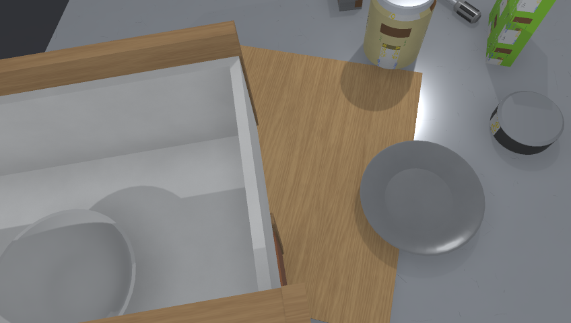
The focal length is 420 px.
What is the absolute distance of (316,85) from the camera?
643mm

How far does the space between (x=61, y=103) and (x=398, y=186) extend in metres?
0.408

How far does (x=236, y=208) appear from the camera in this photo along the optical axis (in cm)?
39.3

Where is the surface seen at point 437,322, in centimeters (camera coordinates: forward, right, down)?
(50.1, 17.9, 19.0)

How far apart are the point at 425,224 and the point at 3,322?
455 mm

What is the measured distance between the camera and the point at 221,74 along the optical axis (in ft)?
1.089

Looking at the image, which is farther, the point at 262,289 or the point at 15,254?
the point at 15,254

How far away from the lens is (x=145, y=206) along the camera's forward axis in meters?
0.400

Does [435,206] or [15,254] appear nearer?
[15,254]

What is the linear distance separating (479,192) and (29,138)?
0.503 m

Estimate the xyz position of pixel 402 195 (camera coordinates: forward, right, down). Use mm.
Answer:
(560, 154, 45)

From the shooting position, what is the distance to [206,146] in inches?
16.61

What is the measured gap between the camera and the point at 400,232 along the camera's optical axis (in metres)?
0.534

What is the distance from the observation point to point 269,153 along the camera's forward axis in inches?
23.67

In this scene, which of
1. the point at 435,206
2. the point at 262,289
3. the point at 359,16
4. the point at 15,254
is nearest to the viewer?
the point at 262,289

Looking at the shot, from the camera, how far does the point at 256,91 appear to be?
0.645 metres

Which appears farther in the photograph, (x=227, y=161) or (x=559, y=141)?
(x=559, y=141)

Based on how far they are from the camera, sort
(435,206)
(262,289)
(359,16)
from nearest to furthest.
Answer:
1. (262,289)
2. (435,206)
3. (359,16)

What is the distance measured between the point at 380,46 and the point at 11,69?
1.501 feet

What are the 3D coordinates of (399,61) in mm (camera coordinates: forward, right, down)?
(622, 167, -147)

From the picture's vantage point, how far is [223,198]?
0.398m

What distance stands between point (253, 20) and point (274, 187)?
30.1 cm

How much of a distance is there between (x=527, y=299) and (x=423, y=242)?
13.5cm
